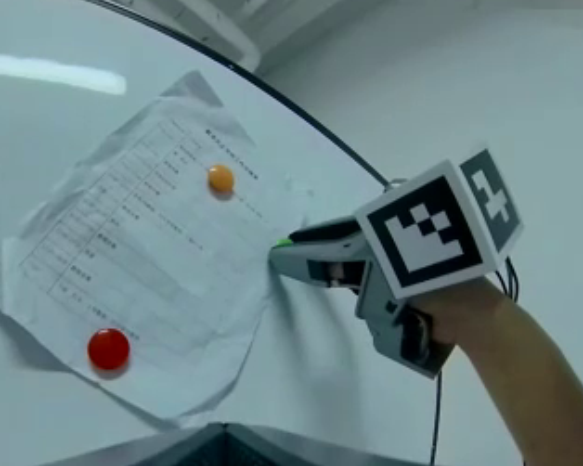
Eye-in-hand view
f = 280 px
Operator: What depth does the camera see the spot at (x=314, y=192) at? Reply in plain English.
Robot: Maybe 38.4 centimetres.
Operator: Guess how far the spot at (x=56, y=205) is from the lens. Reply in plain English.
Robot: The camera is 16.1 centimetres from the spot at (x=56, y=205).
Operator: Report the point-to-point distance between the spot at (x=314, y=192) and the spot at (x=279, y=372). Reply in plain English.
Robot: 23.4 centimetres
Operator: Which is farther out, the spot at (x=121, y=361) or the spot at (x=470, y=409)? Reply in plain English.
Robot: That's the spot at (x=470, y=409).
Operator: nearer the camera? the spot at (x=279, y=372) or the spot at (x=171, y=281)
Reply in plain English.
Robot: The spot at (x=171, y=281) is closer.
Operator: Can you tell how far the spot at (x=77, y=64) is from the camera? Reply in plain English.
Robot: Estimated at 21.2 centimetres.
